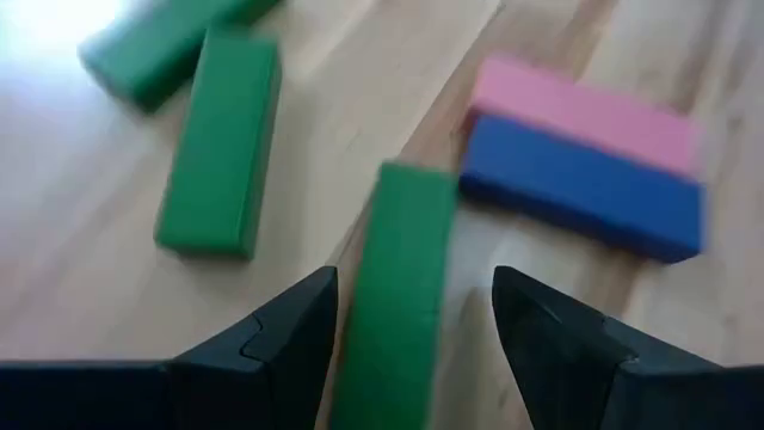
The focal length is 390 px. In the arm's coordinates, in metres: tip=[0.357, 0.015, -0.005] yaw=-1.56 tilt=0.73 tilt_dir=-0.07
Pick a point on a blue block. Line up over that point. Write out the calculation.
Blue block: pixel (585, 197)
Going straight down, the gripper lands at: (420, 285)
Gap right in the image ≈ 0.050 m
Gap up in the image ≈ 0.025 m
Image right, in the arm's axes = (cos(yaw), sin(yaw)) = (cos(-1.56), sin(-1.56)) = (0.011, -1.000)
Image up, in the arm's axes = (-sin(yaw), cos(yaw)) = (1.000, 0.011)
Move = gap right * image right + gap up * image up = 0.050 * (0.011, -1.000) + 0.025 * (1.000, 0.011) = (0.026, -0.050) m
Target = tip + move = (0.357, 0.015) + (0.026, -0.050) = (0.383, -0.035) m
Distance to move = sqrt(0.026^2 + (-0.050)^2) = 0.056 m
Lined up already (within 0.02 m)? 0.056 >= 0.02, so no
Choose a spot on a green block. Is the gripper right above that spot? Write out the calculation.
Green block: pixel (400, 287)
Going straight down, the gripper lands at: (420, 285)
Gap right in the image ≈ -0.006 m
Gap up in the image ≈ -0.001 m
Image right, in the arm's axes = (cos(yaw), sin(yaw)) = (cos(-1.56), sin(-1.56)) = (0.011, -1.000)
Image up, in the arm's axes = (-sin(yaw), cos(yaw)) = (1.000, 0.011)
Move = gap right * image right + gap up * image up = -0.006 * (0.011, -1.000) + (-0.001) * (1.000, 0.011) = (-0.001, 0.006) m
Target = tip + move = (0.357, 0.015) + (-0.001, 0.006) = (0.356, 0.021) m
Distance to move = sqrt((-0.001)^2 + 0.006^2) = 0.006 m
Lined up (within 0.02 m)? 0.006 < 0.02, so yes
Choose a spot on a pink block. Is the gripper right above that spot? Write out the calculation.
Pink block: pixel (585, 114)
Going straight down, the gripper lands at: (420, 285)
Gap right in the image ≈ 0.057 m
Gap up in the image ≈ 0.056 m
Image right, in the arm's axes = (cos(yaw), sin(yaw)) = (cos(-1.56), sin(-1.56)) = (0.011, -1.000)
Image up, in the arm's axes = (-sin(yaw), cos(yaw)) = (1.000, 0.011)
Move = gap right * image right + gap up * image up = 0.057 * (0.011, -1.000) + 0.056 * (1.000, 0.011) = (0.057, -0.056) m
Target = tip + move = (0.357, 0.015) + (0.057, -0.056) = (0.414, -0.041) m
Distance to move = sqrt(0.057^2 + (-0.056)^2) = 0.080 m
Lined up (within 0.02 m)? 0.080 >= 0.02, so no
